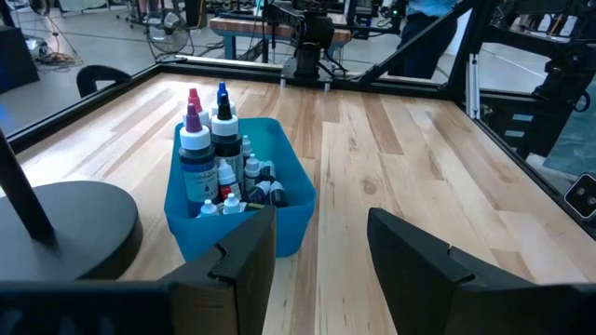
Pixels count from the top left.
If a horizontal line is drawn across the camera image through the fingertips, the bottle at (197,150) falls above it.
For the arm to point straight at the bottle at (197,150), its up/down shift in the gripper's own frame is 2 centimeters down.
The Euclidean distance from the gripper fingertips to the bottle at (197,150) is 20 centimeters.
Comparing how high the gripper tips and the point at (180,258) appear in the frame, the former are higher.
